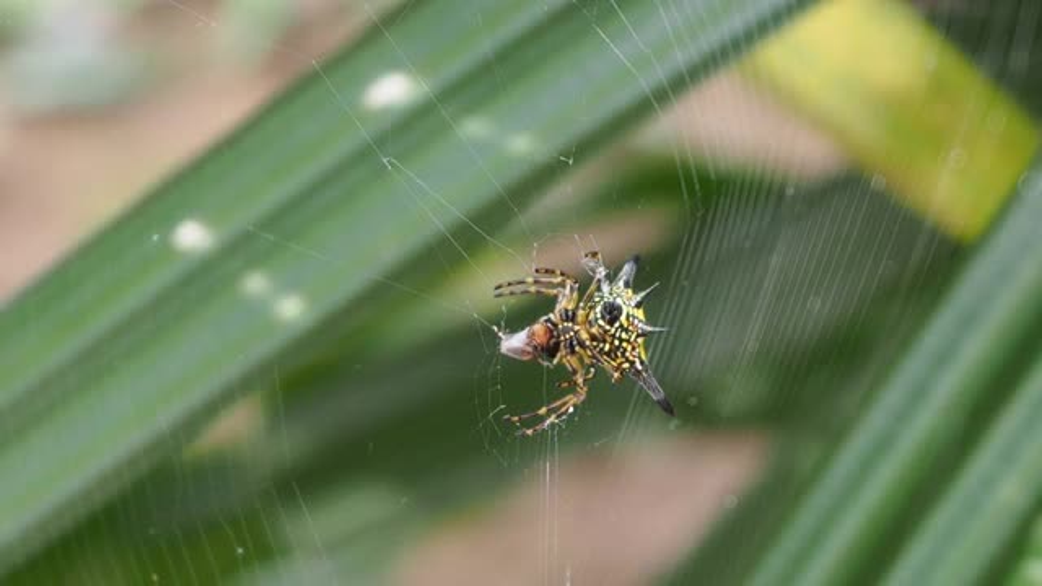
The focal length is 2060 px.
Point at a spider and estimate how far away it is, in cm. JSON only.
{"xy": [583, 334], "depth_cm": 12.8}
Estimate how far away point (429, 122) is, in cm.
9.7
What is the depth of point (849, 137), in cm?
12.2
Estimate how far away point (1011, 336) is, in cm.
9.5
